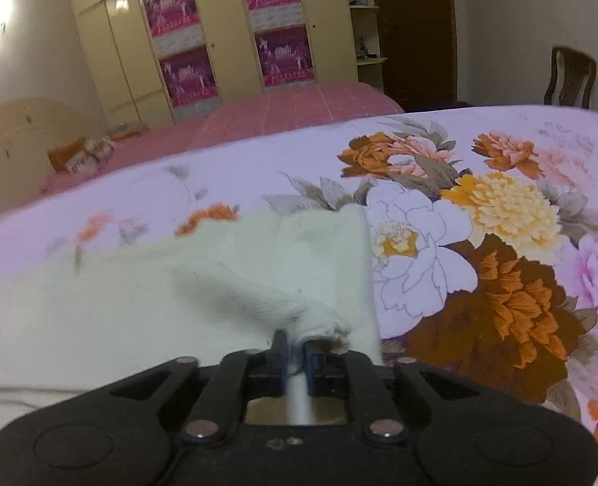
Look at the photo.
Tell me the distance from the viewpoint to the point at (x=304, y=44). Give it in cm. About 211.1 centimetres.
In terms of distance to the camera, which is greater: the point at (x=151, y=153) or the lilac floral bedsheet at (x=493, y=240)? The more distant is the point at (x=151, y=153).
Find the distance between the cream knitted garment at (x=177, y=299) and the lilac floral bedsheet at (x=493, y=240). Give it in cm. Around 23.3 centimetres, point to point.
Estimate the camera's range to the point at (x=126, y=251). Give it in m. About 0.272 metres from the camera.
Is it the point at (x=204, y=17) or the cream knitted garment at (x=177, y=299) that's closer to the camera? That would be the cream knitted garment at (x=177, y=299).
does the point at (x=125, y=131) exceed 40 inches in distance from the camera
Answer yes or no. yes
